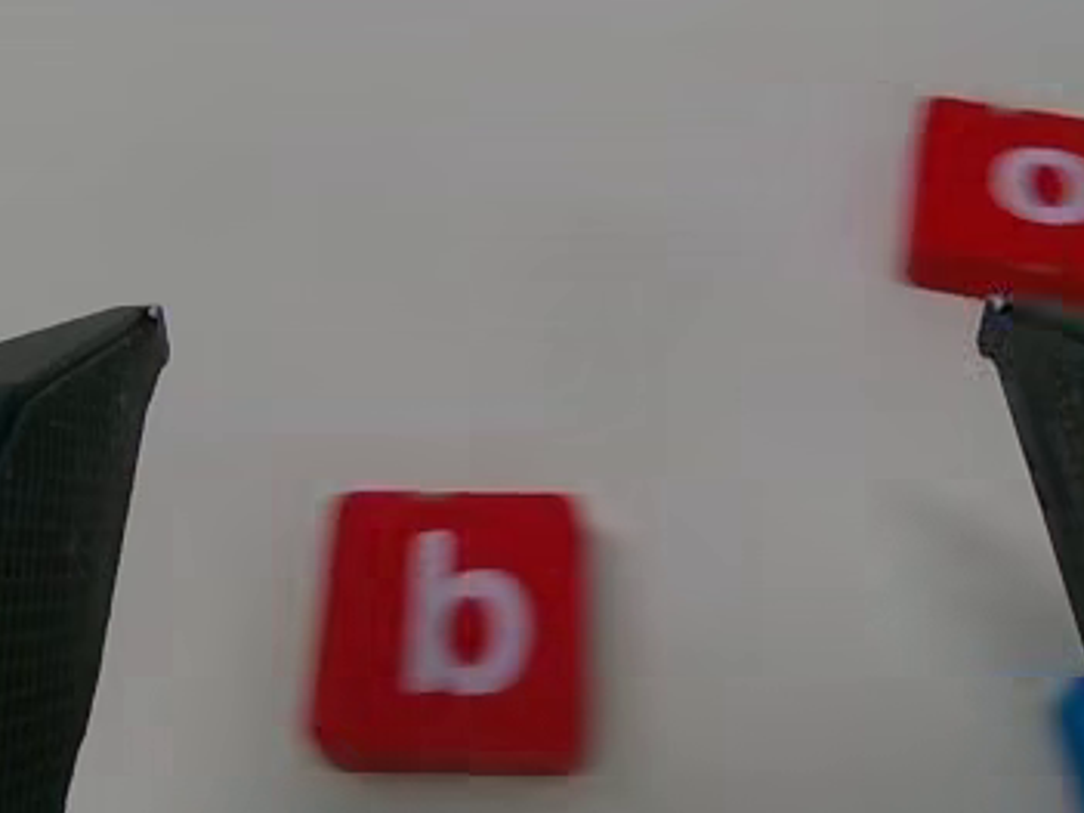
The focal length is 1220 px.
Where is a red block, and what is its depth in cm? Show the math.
Location: (452, 632)
Endpoints: (447, 496), (447, 771)
Span in the image = 771 - 496 = 275 px
Physical span ~ 3.1 cm
Depth = focal length * physical span / span in the image = 1220 * 3.1 / 275 = 13.8 cm
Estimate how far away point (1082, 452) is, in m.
0.089
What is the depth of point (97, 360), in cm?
8.8
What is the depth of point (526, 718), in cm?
13.2
